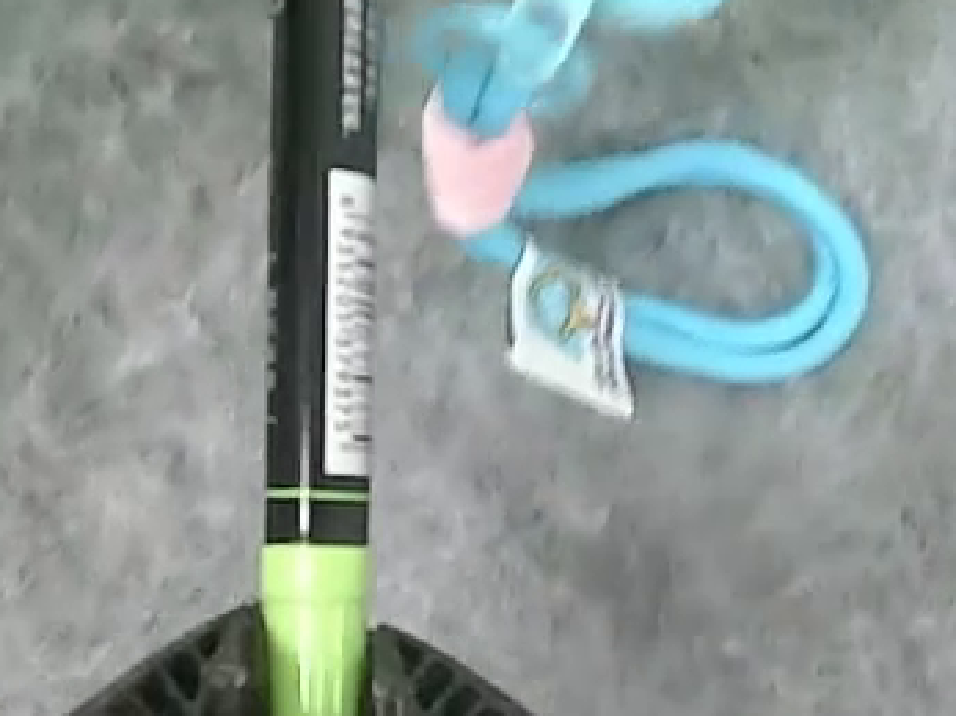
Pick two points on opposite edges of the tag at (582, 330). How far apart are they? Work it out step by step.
True size ≈ 2.3 cm
Edge pixels: (511, 330), (624, 330)
Size in pixels = 624 - 511 = 113 px
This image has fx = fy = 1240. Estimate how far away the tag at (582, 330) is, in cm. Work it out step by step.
Distance from the camera = focal length · true size / size in pixels = 1240 · 2.3 / 113 = 25.2 cm
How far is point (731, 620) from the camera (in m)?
0.247
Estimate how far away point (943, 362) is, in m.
0.256
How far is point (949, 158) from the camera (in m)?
0.260
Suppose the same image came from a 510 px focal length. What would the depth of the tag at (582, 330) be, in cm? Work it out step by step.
Distance from the camera = focal length · true size / size in pixels = 510 · 2.3 / 113 = 10.4 cm
